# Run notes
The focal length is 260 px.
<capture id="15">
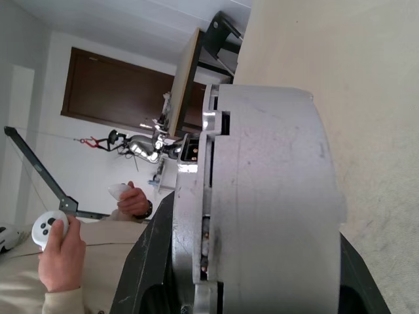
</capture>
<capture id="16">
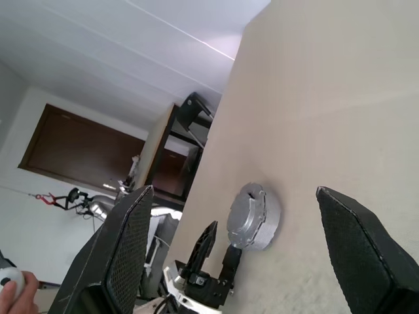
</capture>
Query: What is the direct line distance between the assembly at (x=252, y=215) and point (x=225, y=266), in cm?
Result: 10.8 cm
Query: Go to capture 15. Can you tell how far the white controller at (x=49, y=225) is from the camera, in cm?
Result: 47.6 cm
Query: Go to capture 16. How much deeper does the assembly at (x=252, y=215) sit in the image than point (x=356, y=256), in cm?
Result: 27.8 cm
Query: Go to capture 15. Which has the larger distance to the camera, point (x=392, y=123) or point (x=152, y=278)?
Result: point (x=392, y=123)
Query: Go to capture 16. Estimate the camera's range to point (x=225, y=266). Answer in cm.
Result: 40.2 cm
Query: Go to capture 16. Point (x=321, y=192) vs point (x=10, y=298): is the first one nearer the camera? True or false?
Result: true
